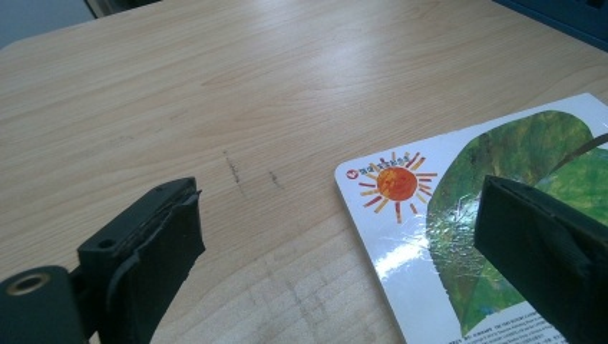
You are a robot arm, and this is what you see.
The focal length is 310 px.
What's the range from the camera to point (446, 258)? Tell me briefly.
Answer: 0.148 m from the camera.
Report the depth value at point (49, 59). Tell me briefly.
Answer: 0.296 m, roughly.
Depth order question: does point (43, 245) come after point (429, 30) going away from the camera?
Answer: No.
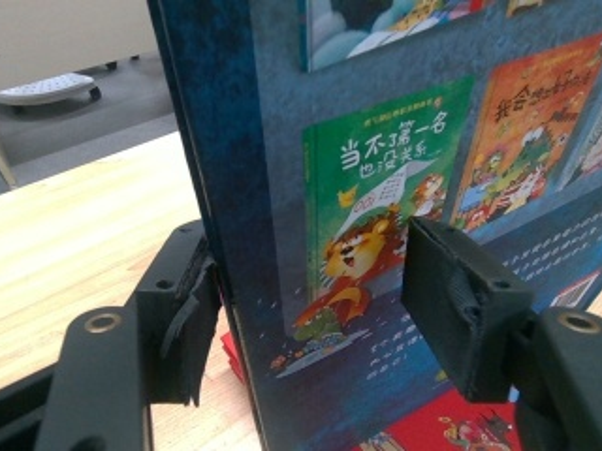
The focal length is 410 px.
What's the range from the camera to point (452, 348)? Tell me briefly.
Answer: 0.079 m from the camera.
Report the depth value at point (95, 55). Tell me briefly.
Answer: 1.322 m, roughly.
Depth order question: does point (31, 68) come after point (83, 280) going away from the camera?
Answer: Yes.
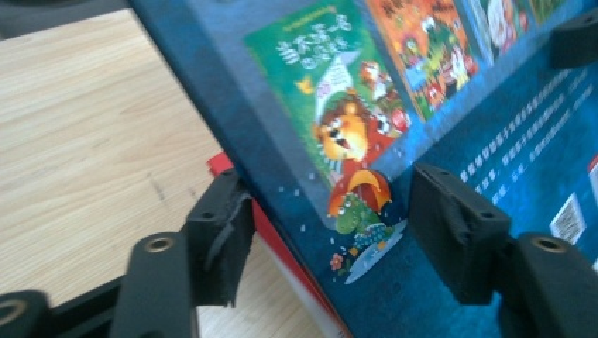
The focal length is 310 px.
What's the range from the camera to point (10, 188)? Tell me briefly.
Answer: 0.230 m from the camera.
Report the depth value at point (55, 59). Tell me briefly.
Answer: 0.321 m, roughly.
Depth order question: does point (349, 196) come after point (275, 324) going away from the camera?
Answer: No.
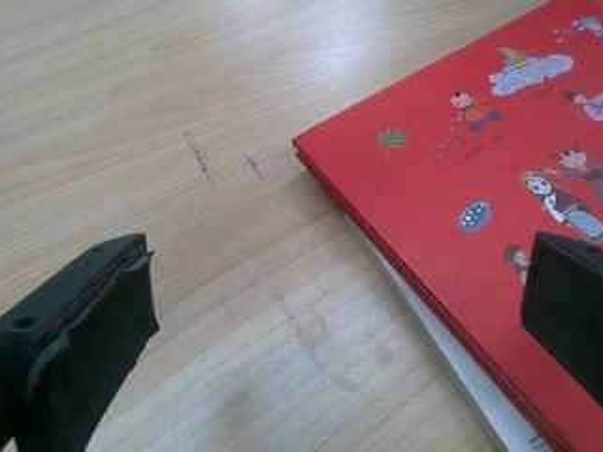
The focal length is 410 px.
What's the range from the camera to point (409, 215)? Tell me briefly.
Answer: 0.145 m from the camera.
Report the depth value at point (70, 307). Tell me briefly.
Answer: 0.063 m, roughly.
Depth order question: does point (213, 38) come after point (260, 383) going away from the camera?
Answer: Yes.
